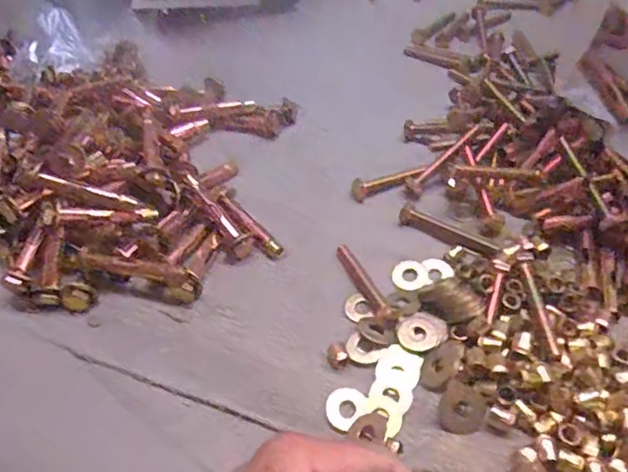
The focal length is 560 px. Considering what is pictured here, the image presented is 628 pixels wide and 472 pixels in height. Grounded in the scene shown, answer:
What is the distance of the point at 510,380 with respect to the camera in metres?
0.26

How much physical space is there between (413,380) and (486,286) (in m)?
0.07

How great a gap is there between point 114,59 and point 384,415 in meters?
0.37

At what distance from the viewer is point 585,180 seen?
0.33 metres

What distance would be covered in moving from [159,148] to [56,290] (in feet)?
0.37

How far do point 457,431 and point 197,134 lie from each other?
272mm

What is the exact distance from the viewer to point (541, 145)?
361 mm

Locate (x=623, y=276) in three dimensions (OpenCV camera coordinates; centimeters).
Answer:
(17.0, 2.2, 30.7)

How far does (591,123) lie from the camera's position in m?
0.35

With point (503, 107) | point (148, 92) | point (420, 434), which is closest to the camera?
point (420, 434)

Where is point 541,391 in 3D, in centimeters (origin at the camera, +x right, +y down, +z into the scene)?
(10.6, 7.2, 25.9)

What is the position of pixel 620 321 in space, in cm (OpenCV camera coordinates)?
(15.8, 4.4, 28.9)

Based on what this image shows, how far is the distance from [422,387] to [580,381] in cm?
7.2

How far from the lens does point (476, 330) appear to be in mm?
281

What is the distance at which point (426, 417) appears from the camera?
0.871 feet

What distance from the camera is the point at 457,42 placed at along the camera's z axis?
0.49 m

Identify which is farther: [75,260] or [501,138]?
[501,138]

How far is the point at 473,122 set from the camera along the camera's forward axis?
0.39m

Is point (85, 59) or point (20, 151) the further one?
point (85, 59)

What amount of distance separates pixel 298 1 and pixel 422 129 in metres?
0.22

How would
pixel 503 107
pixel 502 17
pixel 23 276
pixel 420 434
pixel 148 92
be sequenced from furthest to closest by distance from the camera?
pixel 502 17, pixel 148 92, pixel 503 107, pixel 23 276, pixel 420 434

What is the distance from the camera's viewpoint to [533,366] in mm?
265

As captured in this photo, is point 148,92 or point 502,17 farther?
point 502,17
